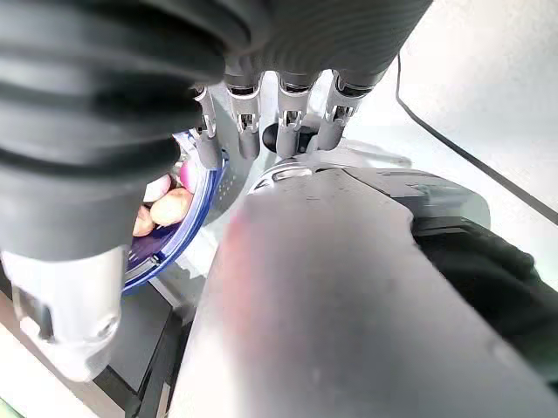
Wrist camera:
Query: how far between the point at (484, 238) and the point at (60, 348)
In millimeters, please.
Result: Approx. 139 millimeters.
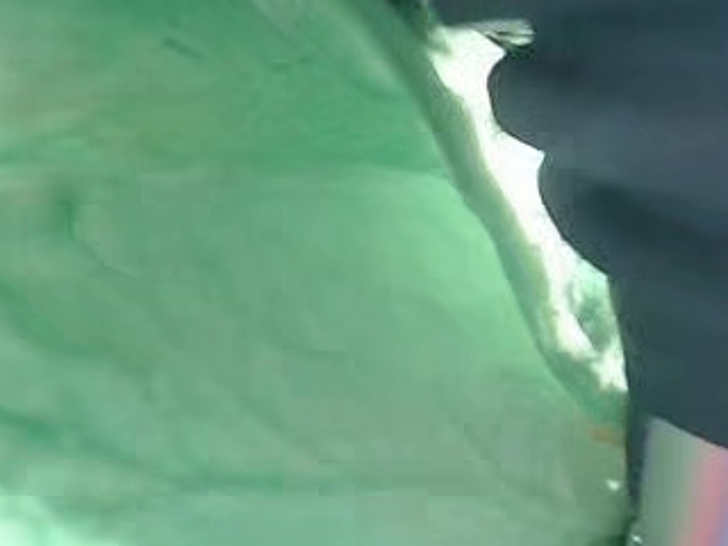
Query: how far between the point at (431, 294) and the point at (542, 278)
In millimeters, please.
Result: Approx. 14 millimeters.
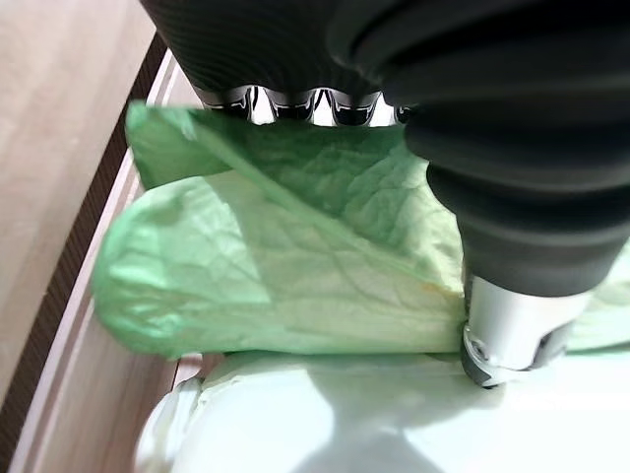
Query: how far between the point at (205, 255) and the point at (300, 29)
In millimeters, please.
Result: Approx. 66 millimeters.
